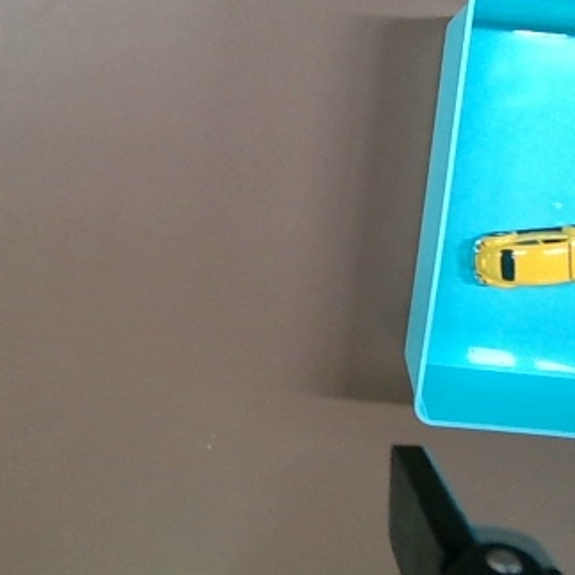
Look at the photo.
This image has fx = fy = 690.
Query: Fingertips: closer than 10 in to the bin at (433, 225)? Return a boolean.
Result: False
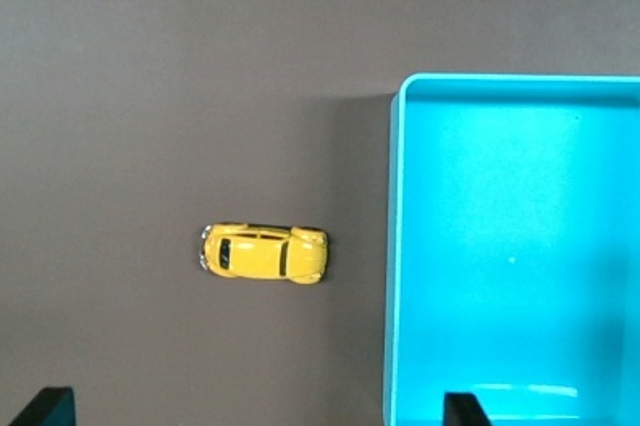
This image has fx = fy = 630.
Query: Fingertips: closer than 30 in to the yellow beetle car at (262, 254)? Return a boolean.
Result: True
